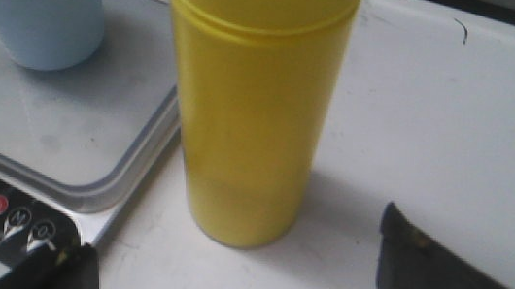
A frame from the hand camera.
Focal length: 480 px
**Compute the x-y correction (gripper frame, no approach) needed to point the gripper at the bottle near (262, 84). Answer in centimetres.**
right: 0.9 cm, up: 3.1 cm

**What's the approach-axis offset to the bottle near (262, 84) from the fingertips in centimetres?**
5.1 cm

